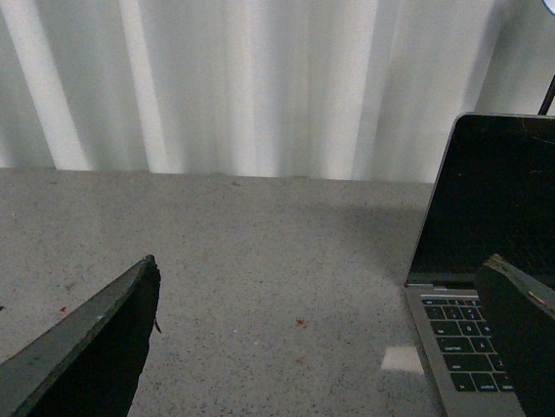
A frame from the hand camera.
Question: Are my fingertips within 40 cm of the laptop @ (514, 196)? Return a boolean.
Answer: true

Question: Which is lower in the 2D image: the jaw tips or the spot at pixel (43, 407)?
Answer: the spot at pixel (43, 407)

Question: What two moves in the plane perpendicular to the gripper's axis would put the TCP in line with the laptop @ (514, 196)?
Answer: right: 21.0 cm; down: 12.0 cm

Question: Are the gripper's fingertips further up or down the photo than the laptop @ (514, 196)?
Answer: down

